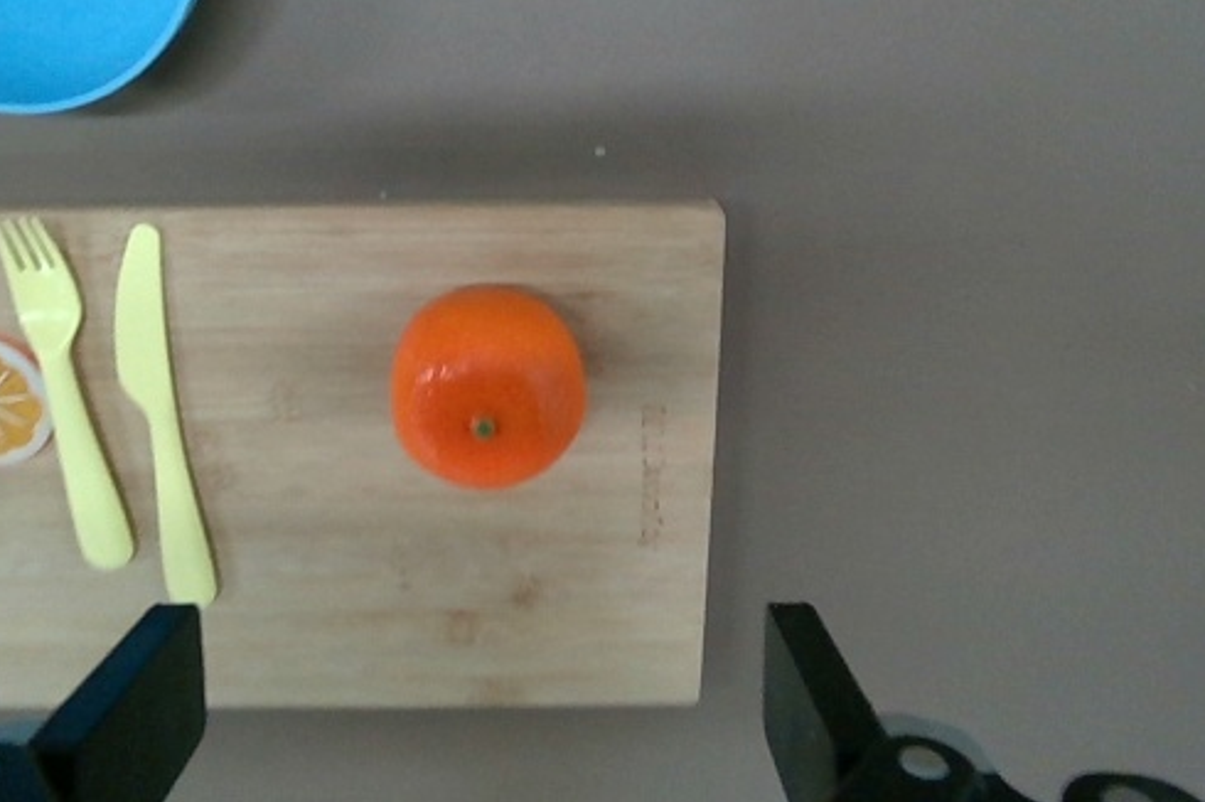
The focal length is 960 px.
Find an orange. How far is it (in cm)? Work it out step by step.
Position in the image: (485, 370)
Opposite edges: (489, 286), (489, 488)
Size in the image = 488 - 286 = 202 px
Physical size ≈ 7.5 cm
Distance from the camera = focal length * physical size / size in the image = 960 * 7.5 / 202 = 35.6 cm
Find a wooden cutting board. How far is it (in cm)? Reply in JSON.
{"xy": [382, 584], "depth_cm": 42.4}
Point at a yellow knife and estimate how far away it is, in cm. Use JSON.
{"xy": [141, 345], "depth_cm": 38.6}
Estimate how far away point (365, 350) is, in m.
0.390
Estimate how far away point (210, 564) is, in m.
0.416
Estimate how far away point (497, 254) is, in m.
0.379
